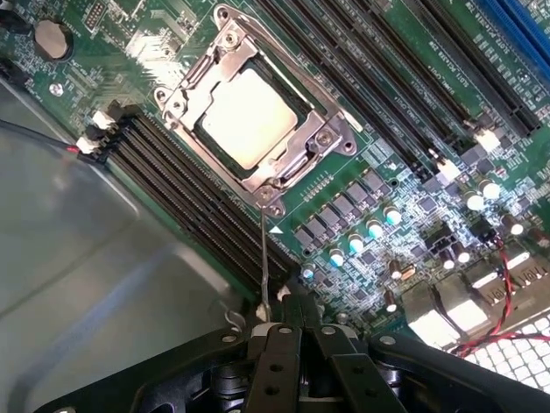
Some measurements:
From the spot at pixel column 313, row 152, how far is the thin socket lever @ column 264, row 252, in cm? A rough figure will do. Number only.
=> 7
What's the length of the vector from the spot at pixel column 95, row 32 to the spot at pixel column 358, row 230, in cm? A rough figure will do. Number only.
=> 19
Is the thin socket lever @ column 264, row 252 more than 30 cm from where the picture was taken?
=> No.
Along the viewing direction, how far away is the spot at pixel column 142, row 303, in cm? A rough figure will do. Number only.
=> 18
